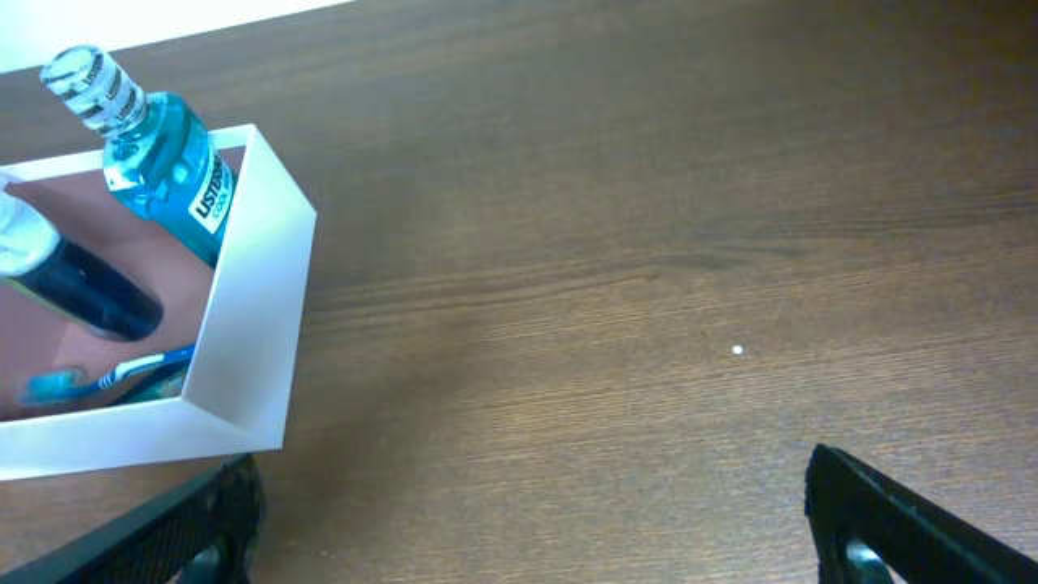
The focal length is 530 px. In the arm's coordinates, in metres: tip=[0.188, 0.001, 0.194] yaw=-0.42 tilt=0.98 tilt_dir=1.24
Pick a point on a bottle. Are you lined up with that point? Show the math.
Bottle: at (171, 179)
Where the gripper would land, going straight down: (568, 567)
Offset right in the picture ≈ -0.205 m
Offset up in the picture ≈ 0.184 m
Picture right, in the arm's axes = (cos(yaw), sin(yaw)) = (cos(-0.42), sin(-0.42)) = (0.913, -0.408)
Picture up, in the arm's axes = (-sin(yaw), cos(yaw)) = (0.408, 0.913)
Move = offset right * picture right + offset up * picture up = -0.205 * (0.913, -0.408) + 0.184 * (0.408, 0.913) = (-0.112, 0.252) m
New position = tip + move = (0.188, 0.001) + (-0.112, 0.252) = (0.076, 0.253) m
Distance to move = sqrt((-0.112)^2 + 0.252^2) = 0.276 m
Lined up (within 0.02 m)? 0.276 >= 0.02, so no
